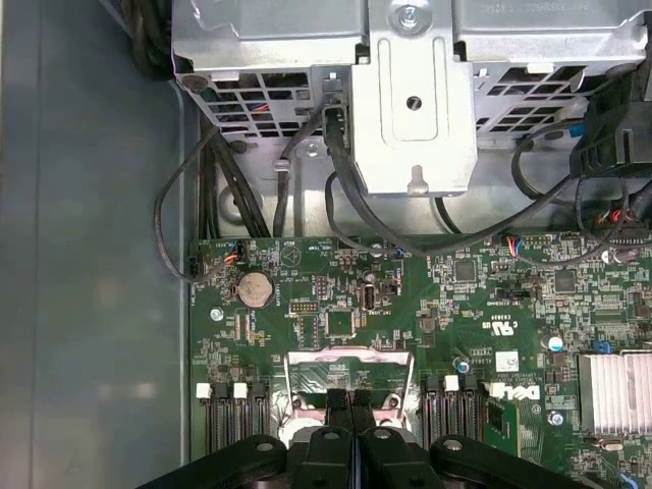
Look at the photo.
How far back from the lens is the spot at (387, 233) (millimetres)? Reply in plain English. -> 193 mm.
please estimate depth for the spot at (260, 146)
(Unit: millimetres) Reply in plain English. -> Looks like 261 mm.
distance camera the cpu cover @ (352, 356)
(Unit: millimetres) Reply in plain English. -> 234 mm from the camera.
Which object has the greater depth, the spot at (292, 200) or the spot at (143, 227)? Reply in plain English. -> The spot at (292, 200) is more distant.
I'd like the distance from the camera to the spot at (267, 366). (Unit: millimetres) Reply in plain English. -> Estimated at 236 mm.
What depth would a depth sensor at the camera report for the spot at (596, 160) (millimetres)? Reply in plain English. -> About 176 mm from the camera.
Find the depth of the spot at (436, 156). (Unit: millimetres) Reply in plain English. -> Looks like 158 mm.
